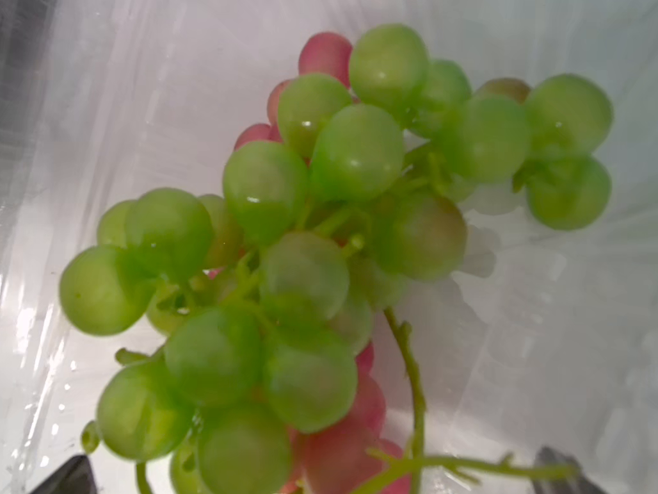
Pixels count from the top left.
In end-effector terms, how much left/right and up/down until the tool tip points at the container at 573,337? In inches, please. Just the number. Positive means left and down.

(-3.0, -0.4)

What is the forward (approach-axis) distance from the jaw tips to the container at 573,337? In inches, please. Just the number.

1.5

